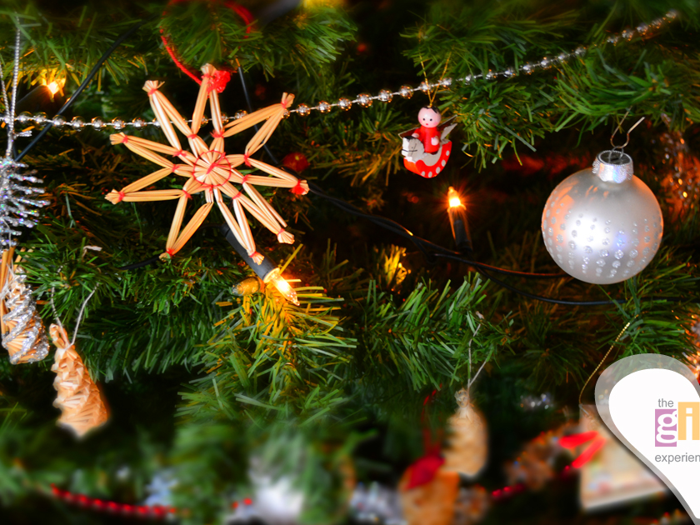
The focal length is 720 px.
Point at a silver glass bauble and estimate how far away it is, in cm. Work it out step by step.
Position in the image: (602, 222)
Opposite edges: (588, 282), (620, 151)
Size in the image = √((620 − 588)² + (282 − 151)²) = 135 px
Physical size ≈ 6.6 cm
Distance from the camera = focal length × physical size ÷ size in the image = 720 × 6.6 ÷ 135 = 35.2 cm
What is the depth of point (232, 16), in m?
0.314
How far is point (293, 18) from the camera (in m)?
0.346
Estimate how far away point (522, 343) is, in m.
0.440
